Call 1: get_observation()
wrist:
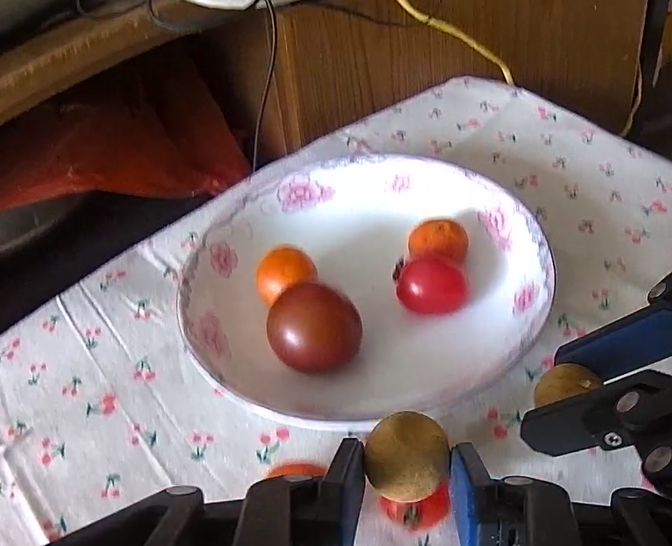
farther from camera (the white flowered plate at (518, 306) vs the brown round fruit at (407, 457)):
the white flowered plate
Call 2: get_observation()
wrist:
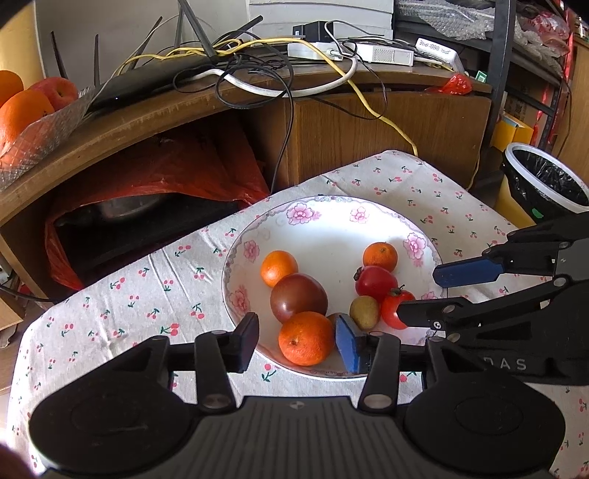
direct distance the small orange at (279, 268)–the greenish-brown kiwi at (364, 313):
8 cm
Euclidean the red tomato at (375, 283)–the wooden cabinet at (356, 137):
24 cm
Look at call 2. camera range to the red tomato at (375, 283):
21 cm
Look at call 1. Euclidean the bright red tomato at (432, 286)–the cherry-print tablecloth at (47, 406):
21 cm
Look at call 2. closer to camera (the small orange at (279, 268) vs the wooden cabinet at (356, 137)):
the small orange
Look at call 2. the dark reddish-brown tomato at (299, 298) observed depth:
19 cm
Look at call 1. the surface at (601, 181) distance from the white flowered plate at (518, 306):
15 cm
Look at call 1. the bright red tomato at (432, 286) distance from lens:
24 cm
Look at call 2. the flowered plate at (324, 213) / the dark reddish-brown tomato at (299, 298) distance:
12 cm
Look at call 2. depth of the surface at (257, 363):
20 cm
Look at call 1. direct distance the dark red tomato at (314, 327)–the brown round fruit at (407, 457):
9 cm
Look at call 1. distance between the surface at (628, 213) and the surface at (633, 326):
19 cm
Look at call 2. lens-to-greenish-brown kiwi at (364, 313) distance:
19 cm
